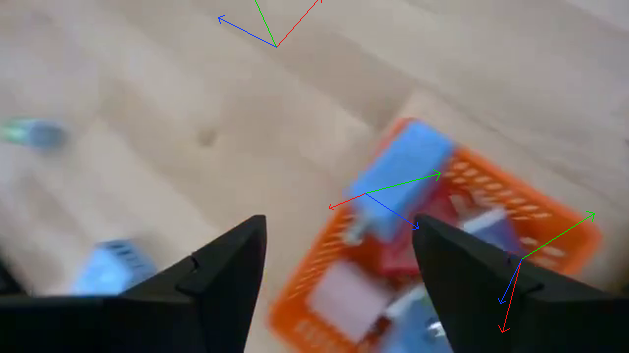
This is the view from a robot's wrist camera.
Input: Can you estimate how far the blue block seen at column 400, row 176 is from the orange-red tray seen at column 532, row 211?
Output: About 8.2 cm.
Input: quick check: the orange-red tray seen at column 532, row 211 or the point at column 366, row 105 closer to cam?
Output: The nearer one is the orange-red tray seen at column 532, row 211.
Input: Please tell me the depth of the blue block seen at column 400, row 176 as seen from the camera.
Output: That's 16.1 cm.
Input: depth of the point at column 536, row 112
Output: Around 20.9 cm.
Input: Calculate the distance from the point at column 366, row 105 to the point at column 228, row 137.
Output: It's about 11.8 cm.
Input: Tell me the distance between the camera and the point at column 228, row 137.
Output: About 27.0 cm from the camera.
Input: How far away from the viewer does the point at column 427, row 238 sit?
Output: Its depth is about 9.5 cm.
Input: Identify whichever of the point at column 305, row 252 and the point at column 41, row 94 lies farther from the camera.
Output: The point at column 41, row 94 lies farther out.
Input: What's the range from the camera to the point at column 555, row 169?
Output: The point at column 555, row 169 sits about 20.4 cm away.
